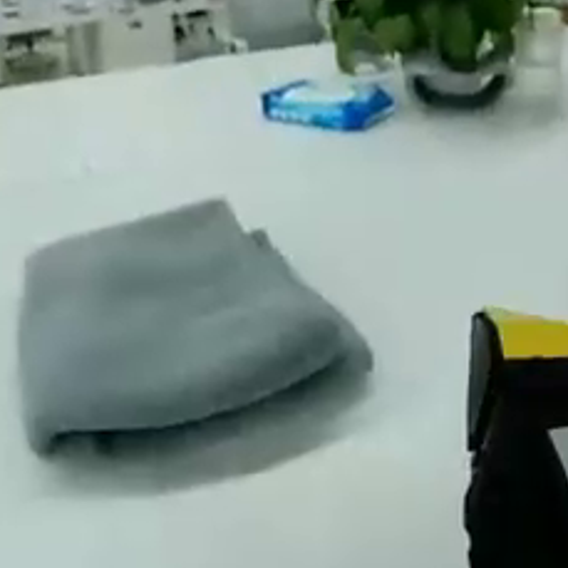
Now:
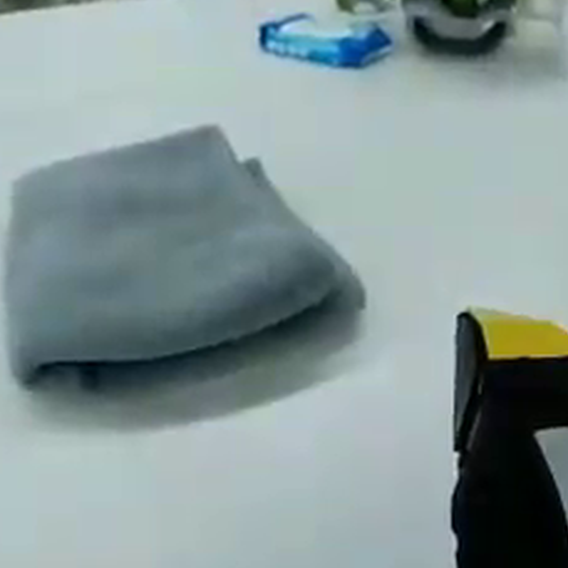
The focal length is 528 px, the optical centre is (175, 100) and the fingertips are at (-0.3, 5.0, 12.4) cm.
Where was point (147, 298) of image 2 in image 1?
[160, 367]
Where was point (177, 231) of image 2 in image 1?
[188, 301]
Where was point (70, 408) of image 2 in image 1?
[87, 474]
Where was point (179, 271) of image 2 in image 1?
[191, 340]
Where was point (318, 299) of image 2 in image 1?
[325, 364]
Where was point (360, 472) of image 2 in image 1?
[371, 527]
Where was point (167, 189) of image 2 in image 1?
[177, 261]
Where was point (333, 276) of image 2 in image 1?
[339, 341]
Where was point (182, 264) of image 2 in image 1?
[193, 333]
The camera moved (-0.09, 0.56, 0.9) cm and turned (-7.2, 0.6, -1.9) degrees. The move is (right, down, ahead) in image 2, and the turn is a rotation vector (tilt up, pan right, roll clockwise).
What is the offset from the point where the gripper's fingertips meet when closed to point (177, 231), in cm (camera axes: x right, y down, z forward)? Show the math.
In image 1: (188, 301)
Lens distortion: small
With the camera's turn undone = (188, 301) rotated by (7.2, -0.6, 1.9) degrees = (177, 228)
Disparity in y = 228 - 231 = -3 px, too small to triangulate
Depth by eye ≈ 28.8 cm
Right of the camera ≈ 0.1 cm
Down from the camera ≈ 7.4 cm
From the fingertips = (right, down, depth) - fingertips = (0.1, 7.4, 28.8) - (-0.3, 5.0, 12.4) = (0.4, 2.4, 16.4) cm
Between the fingers? no
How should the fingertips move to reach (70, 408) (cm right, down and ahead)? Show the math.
In image 1: (87, 474)
Lens distortion: too large to triangulate
Depth by eye ≈ 21.5 cm
Right of the camera ≈ -5.0 cm
Down from the camera ≈ 14.5 cm
From the fingertips = (right, down, depth) - fingertips = (-5.0, 14.5, 21.5) - (-0.3, 5.0, 12.4) = (-4.7, 9.5, 9.1) cm
Between the fingers? no
